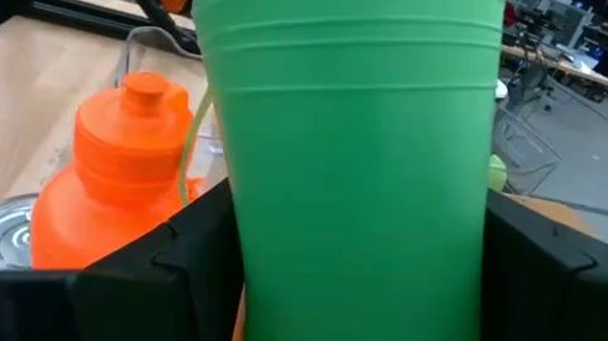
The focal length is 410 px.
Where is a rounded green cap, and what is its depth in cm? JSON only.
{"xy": [354, 80], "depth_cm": 6.3}
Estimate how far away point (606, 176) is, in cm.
322.5
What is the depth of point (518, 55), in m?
2.385
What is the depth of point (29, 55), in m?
0.503
